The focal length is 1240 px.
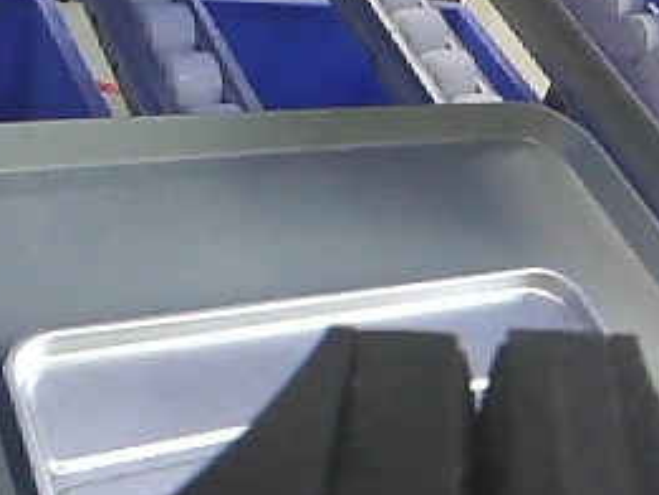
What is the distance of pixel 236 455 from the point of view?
93 mm

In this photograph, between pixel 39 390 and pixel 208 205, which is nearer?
pixel 39 390

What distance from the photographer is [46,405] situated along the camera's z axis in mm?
394

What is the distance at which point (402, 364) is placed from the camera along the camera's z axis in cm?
10.8

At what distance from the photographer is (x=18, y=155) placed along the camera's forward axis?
470 millimetres

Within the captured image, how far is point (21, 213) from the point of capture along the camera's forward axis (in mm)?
456

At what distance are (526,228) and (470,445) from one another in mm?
457

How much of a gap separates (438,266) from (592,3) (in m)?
0.268

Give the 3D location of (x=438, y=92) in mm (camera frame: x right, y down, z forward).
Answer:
(56, -80, 639)

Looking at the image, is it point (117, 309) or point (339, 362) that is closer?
point (339, 362)

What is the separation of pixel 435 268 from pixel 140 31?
0.611ft

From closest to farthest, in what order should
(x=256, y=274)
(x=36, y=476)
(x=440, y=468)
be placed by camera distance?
(x=440, y=468), (x=36, y=476), (x=256, y=274)

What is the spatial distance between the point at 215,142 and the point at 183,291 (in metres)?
0.086

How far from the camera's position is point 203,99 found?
1.878 ft

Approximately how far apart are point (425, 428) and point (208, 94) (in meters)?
0.488

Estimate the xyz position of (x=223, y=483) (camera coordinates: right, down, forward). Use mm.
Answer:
(-7, 16, 89)

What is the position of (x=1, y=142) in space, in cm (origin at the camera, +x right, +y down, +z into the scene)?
(-11.9, -3.9, 46.7)

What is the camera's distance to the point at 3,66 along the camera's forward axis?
1.356 metres

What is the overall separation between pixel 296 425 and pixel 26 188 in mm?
385

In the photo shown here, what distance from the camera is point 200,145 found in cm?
51.1

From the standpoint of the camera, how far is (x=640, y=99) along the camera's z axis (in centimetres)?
65.3

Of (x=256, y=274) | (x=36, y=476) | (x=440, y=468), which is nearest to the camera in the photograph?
(x=440, y=468)
